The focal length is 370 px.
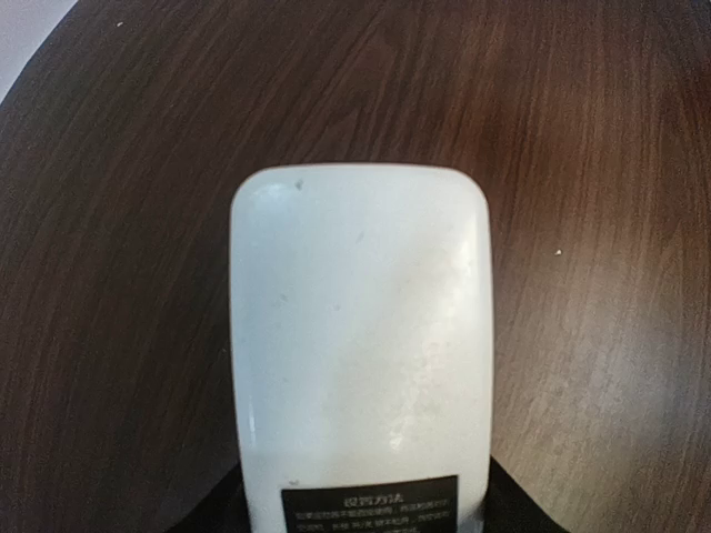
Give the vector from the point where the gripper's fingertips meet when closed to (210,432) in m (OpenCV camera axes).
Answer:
(-0.073, 0.019, 0.060)

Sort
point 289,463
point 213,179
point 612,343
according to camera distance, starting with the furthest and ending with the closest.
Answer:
point 213,179
point 612,343
point 289,463

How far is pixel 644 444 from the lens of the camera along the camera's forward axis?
131 mm

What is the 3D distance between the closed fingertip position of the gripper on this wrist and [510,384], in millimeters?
81

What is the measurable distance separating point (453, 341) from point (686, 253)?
176 millimetres

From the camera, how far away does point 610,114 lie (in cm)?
17.1

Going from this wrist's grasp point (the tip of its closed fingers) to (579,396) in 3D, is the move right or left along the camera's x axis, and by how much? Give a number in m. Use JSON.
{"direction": "right", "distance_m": 0.094}

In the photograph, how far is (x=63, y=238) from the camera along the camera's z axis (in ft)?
0.619

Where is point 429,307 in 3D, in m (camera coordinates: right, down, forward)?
(0.012, 0.006, 0.070)

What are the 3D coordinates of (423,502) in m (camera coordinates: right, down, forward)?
(0.012, 0.045, 0.066)

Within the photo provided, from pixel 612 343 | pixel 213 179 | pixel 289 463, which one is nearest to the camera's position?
pixel 289 463

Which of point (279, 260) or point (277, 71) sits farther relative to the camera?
point (277, 71)

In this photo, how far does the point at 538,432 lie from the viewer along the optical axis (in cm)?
14.0

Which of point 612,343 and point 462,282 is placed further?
point 612,343

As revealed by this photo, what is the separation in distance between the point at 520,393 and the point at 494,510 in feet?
0.285

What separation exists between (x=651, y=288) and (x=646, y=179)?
0.062 m

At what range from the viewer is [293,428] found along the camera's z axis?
0.216 feet

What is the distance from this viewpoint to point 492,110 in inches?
6.99

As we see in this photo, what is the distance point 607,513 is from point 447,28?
282mm

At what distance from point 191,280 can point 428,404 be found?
0.472ft

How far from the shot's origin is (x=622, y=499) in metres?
0.126

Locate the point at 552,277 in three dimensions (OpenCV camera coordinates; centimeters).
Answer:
(8.5, 0.0, 15.5)

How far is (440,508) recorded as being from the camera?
0.066m

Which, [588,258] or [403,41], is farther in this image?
[403,41]

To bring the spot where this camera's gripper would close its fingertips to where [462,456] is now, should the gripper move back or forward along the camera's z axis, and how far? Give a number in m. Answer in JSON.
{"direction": "back", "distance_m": 0.025}

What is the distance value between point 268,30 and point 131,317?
0.200m

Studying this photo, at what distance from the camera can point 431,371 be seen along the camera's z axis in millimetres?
69
